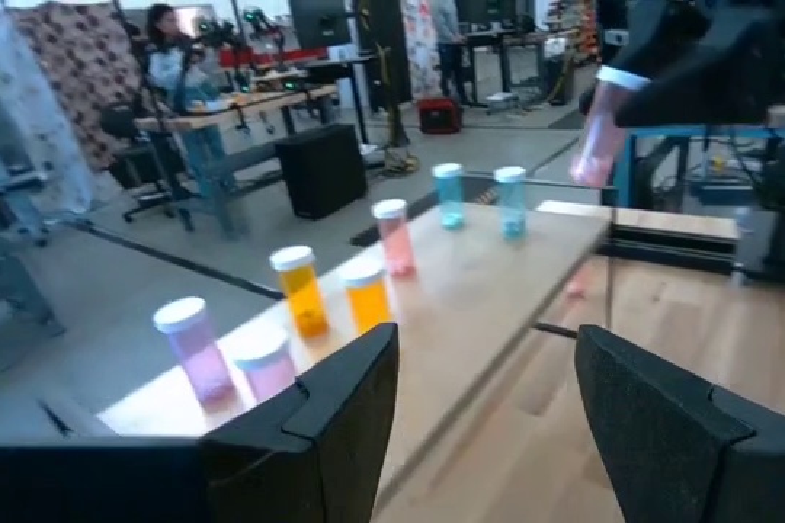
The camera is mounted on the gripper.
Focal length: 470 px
If you traced a finger across the picture starting from its left side, would it hit the pink bottle at (390, 208) after the white cap at (183, 311)? Answer in JSON.

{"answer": "yes"}

Is it accurate to tell a viewer of this photo that the pink bottle at (390, 208) sits on the right side of the white cap at (183, 311)? Answer in JSON.

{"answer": "yes"}

